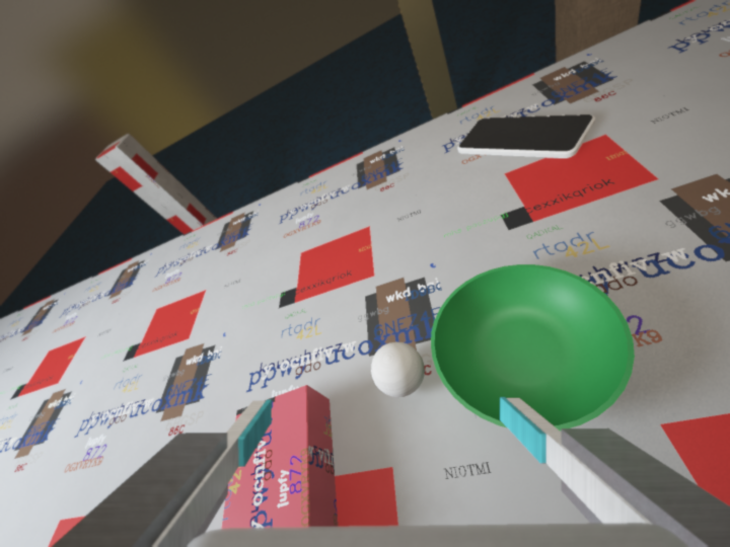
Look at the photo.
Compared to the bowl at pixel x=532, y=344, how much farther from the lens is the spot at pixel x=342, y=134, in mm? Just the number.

2143

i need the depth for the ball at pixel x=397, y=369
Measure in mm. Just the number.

244

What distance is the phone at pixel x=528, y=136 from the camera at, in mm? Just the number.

387

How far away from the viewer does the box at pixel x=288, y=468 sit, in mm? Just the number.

234

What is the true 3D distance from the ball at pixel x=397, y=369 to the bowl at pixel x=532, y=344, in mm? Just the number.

104

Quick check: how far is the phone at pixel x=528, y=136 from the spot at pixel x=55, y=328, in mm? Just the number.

906

